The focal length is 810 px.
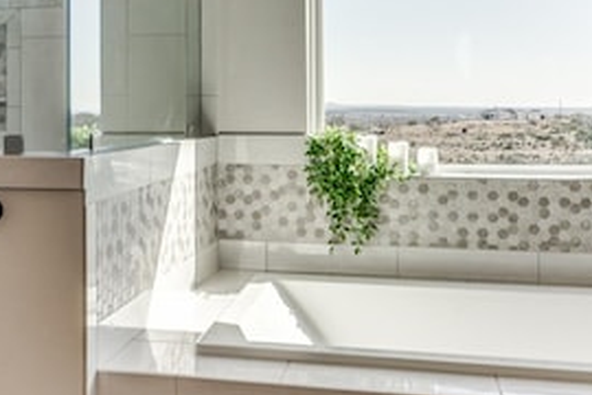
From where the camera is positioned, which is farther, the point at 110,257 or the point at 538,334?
the point at 538,334

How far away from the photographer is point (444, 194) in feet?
9.73

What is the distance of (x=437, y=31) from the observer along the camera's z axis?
294 centimetres

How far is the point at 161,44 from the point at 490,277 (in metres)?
1.40

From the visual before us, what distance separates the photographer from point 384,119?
3017mm

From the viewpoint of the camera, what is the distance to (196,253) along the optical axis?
286 centimetres

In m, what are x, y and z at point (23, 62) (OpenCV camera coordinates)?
(-0.67, -0.33, 1.91)

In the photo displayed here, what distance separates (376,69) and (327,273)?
77cm

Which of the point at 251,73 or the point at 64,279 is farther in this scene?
the point at 251,73

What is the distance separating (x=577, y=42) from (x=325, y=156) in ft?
3.17

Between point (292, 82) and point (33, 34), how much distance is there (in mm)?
1247

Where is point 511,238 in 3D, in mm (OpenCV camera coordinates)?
(743, 130, 2951)

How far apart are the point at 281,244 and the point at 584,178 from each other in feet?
3.55

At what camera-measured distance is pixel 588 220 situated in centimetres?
291

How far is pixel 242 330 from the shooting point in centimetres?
234

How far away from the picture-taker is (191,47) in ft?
9.54

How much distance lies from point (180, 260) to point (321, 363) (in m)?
0.76

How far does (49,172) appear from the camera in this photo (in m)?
1.88

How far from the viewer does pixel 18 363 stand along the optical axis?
6.47 ft

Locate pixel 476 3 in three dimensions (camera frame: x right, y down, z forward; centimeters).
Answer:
(64, -70, 291)
